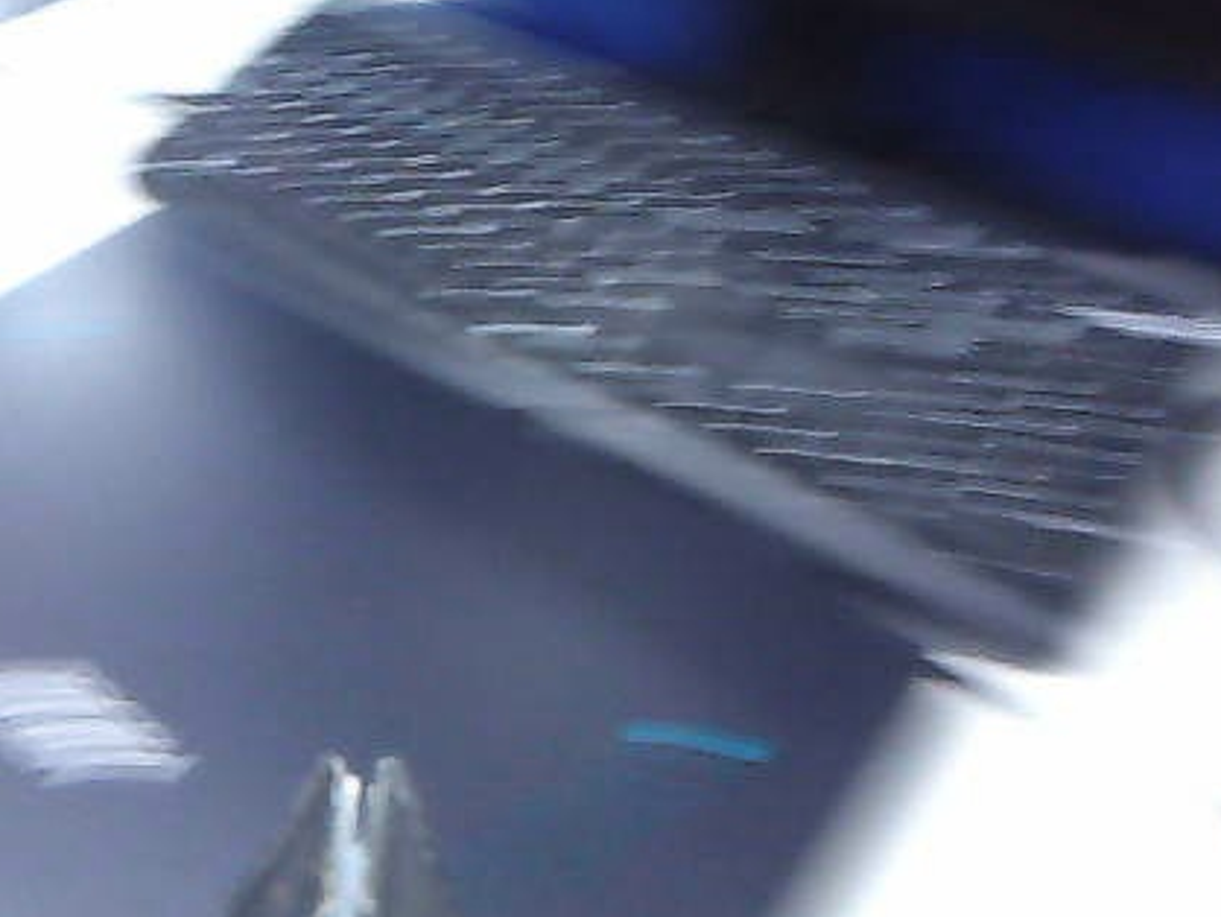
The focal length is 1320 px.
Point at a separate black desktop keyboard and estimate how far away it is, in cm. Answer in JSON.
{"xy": [942, 398], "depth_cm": 43.5}
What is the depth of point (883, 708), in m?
0.346
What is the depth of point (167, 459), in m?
0.414
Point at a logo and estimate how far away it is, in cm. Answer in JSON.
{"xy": [51, 719], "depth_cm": 33.8}
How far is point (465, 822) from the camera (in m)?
0.317
